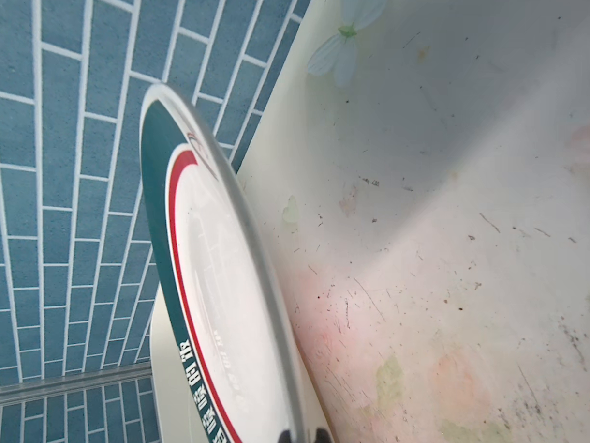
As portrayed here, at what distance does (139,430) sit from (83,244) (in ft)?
1.805

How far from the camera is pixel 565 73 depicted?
0.665 ft

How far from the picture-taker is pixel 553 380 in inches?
7.31

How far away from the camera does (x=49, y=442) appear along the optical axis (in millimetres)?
724

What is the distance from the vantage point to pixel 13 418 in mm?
728

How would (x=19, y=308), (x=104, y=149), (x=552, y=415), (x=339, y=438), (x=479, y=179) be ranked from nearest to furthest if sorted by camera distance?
(x=552, y=415) < (x=479, y=179) < (x=339, y=438) < (x=104, y=149) < (x=19, y=308)

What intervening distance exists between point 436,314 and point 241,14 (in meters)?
0.375

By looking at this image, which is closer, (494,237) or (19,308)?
(494,237)

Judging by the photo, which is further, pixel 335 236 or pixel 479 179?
pixel 335 236

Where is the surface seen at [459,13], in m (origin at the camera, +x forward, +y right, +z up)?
(0.261, 0.124, 0.144)

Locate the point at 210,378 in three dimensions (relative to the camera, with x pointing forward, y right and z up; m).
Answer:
(0.182, -0.049, -0.086)

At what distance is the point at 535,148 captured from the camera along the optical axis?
0.210m

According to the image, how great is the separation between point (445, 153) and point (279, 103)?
253 millimetres

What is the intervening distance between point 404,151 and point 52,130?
1.337 ft

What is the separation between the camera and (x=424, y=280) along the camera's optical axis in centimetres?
26.0

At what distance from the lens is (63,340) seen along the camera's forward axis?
710mm

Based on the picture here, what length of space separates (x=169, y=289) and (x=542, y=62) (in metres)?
0.269

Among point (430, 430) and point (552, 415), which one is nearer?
point (552, 415)

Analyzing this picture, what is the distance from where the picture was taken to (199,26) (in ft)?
1.311

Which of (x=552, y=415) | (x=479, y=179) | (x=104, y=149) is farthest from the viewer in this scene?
(x=104, y=149)

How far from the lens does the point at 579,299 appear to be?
0.597ft

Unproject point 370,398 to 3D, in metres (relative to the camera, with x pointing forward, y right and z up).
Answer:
(0.291, 0.071, -0.156)

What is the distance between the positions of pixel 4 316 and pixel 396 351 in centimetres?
70.4
